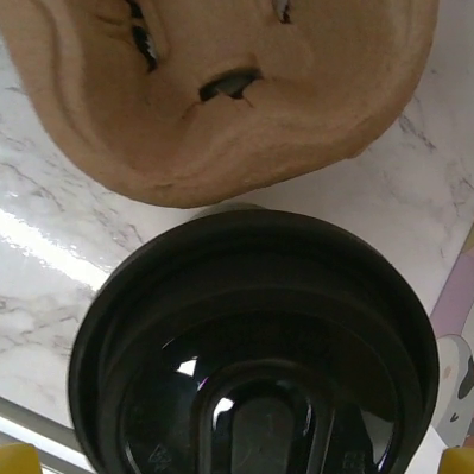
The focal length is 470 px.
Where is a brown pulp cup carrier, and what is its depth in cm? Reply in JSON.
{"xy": [215, 96], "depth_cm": 15.2}
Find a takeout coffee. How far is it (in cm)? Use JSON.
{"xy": [256, 393], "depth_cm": 9.5}
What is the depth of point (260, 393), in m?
0.095
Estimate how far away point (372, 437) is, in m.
0.101
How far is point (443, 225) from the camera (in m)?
0.214
